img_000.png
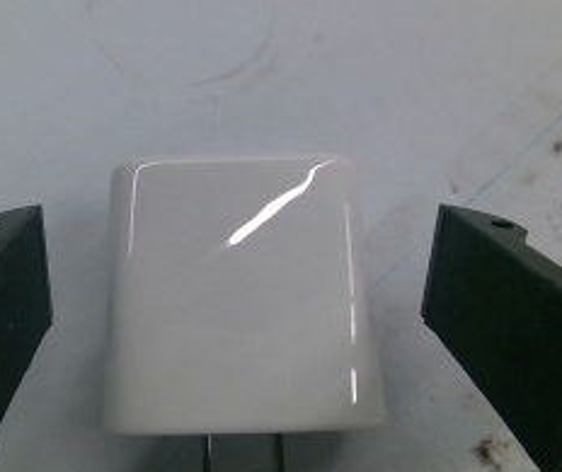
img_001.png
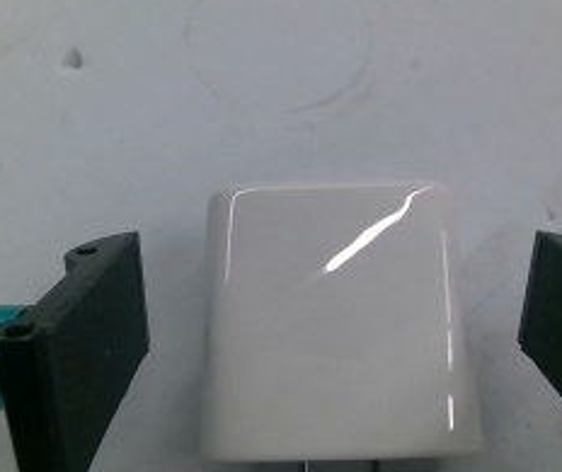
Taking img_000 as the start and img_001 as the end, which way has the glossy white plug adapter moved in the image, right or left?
right
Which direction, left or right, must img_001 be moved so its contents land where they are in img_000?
left
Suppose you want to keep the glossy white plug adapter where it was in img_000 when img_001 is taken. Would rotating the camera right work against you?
no
